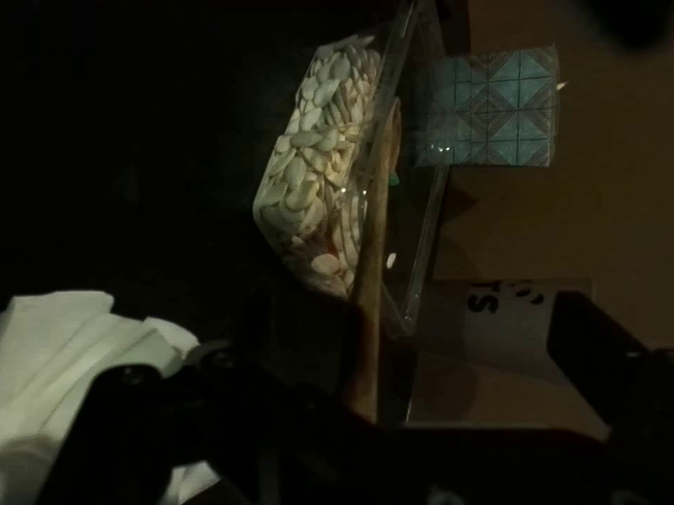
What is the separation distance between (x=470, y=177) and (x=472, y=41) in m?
0.214

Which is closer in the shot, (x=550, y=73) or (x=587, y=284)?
(x=587, y=284)

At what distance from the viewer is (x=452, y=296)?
44.3 centimetres

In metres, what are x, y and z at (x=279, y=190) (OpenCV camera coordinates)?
(-0.030, -0.032, 0.266)

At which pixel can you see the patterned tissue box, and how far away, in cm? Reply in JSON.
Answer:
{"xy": [506, 108], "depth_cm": 48.5}

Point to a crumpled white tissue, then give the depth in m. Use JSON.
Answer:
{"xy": [20, 379], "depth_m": 0.145}

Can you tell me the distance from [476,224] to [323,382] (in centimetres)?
36.3

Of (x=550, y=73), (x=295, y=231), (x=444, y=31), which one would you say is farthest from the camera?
(x=444, y=31)

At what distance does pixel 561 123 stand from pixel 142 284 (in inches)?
23.72

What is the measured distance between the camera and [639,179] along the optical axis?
596mm

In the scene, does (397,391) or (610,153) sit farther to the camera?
(610,153)

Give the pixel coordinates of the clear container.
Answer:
[425,245]

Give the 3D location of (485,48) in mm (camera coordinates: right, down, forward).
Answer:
(209, -288, 739)

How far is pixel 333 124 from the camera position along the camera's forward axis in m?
0.289

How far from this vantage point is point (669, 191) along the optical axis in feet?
1.903

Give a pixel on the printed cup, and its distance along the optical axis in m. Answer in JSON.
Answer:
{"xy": [506, 315], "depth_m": 0.418}

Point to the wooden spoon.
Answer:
(373, 266)

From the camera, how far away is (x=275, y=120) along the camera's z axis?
28.9cm

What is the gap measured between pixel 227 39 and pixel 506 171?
1.631 ft

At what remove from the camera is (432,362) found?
59.2cm

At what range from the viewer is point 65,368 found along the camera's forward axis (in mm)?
155

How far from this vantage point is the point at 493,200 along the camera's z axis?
0.656 metres
